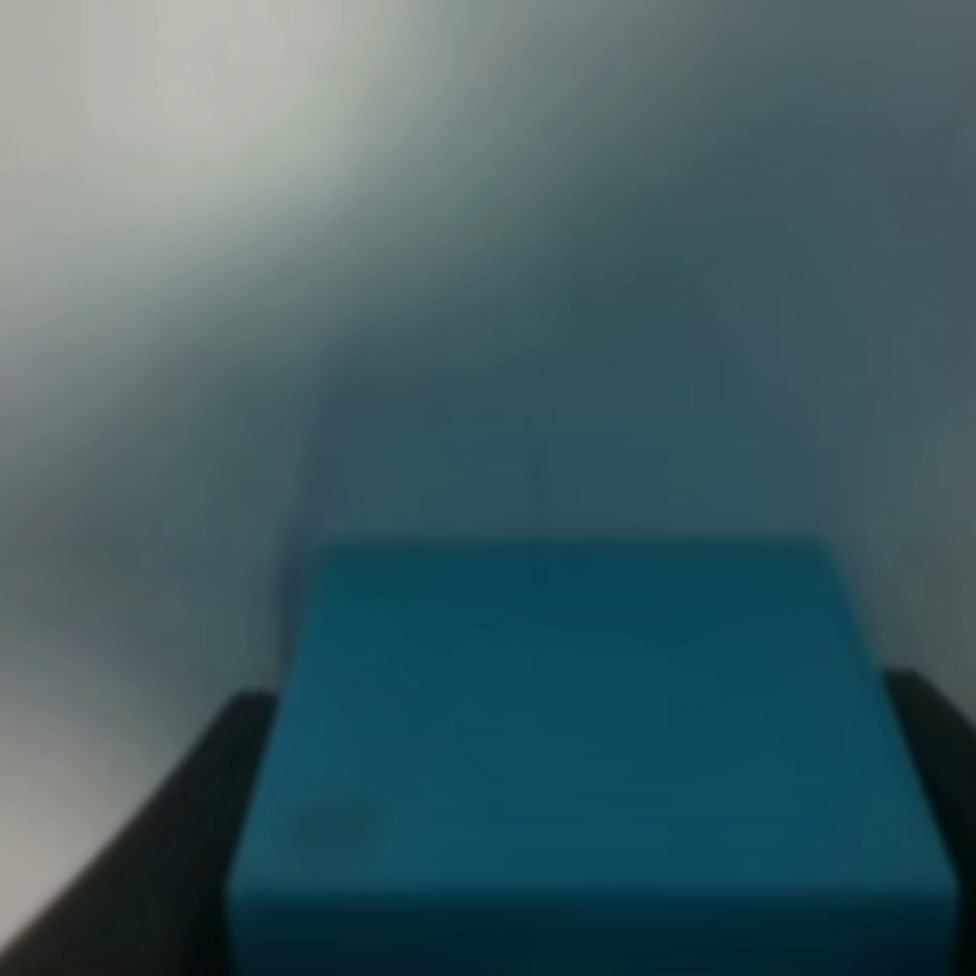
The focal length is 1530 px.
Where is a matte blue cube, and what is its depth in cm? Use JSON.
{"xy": [592, 758], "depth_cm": 10.2}
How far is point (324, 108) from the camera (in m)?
0.112
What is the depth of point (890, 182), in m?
0.112
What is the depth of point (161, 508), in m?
0.124
